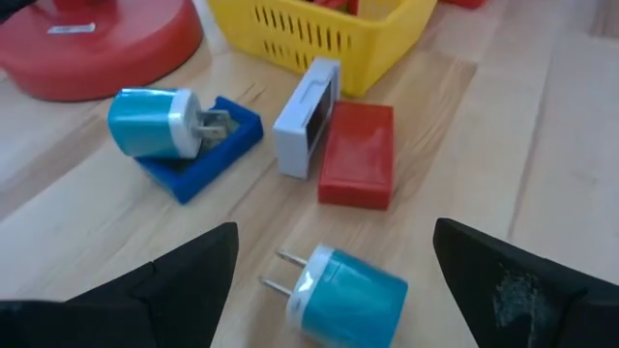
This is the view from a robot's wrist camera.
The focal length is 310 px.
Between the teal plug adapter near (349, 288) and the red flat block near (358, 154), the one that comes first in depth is the teal plug adapter.
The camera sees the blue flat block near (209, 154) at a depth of 16.1 centimetres.
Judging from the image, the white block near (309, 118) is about 6.8 centimetres long.
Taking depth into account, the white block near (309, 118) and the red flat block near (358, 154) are 3.0 centimetres apart.
